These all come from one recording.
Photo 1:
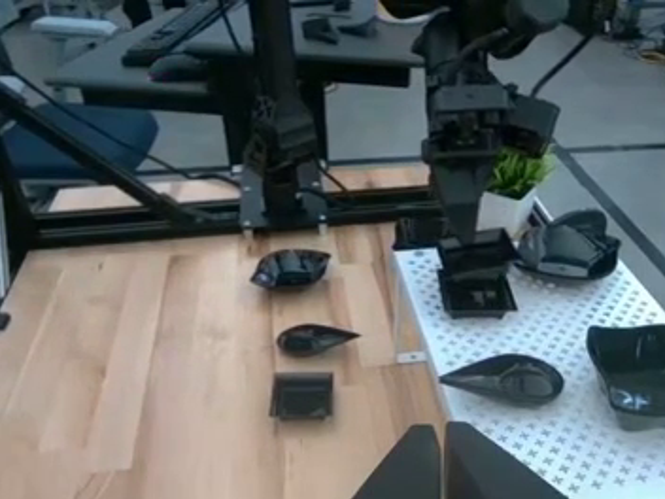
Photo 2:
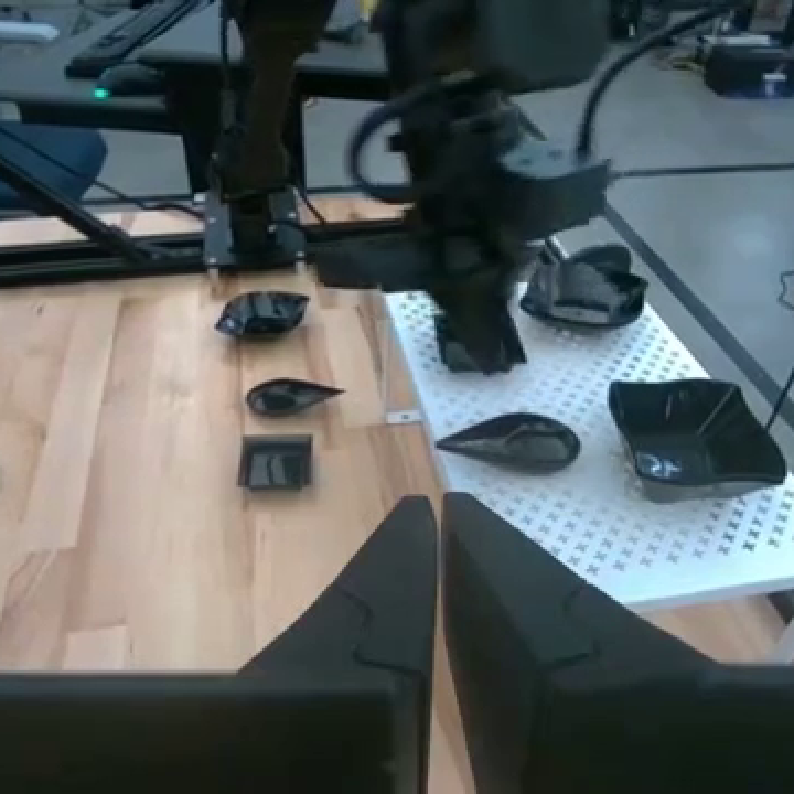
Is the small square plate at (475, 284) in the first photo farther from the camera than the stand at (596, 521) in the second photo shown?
Yes.
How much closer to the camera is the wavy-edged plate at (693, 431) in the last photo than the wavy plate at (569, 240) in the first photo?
4.8 inches.
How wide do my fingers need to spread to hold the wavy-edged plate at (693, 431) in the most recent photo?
3.3 inches.
